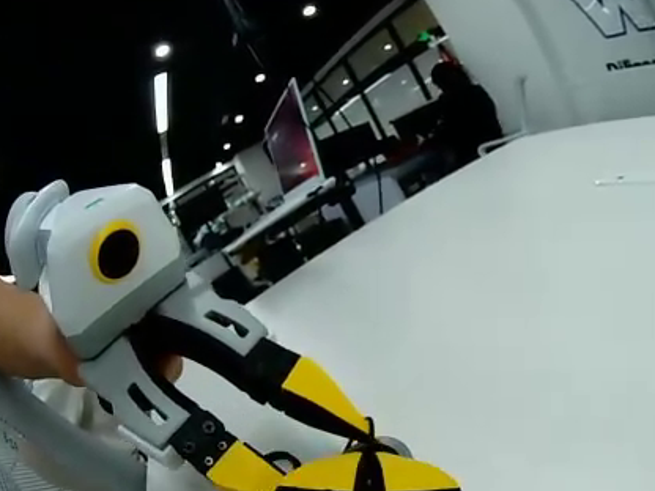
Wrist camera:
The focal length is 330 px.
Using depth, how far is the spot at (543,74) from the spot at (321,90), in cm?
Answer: 305.3 cm
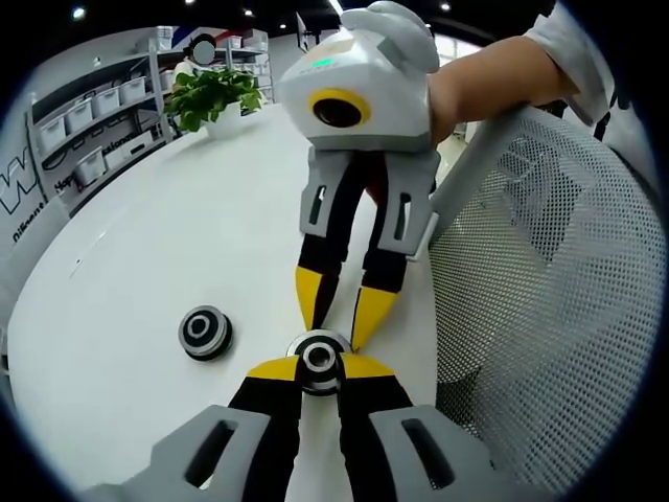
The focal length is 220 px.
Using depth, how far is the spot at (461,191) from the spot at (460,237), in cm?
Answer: 5.7 cm
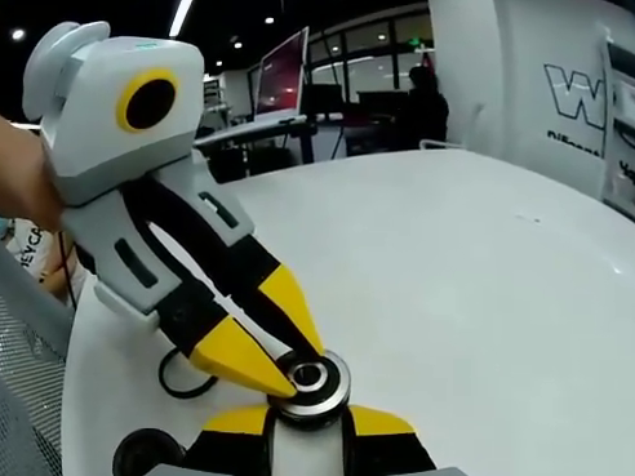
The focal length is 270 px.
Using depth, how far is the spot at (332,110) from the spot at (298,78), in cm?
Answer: 205.4 cm
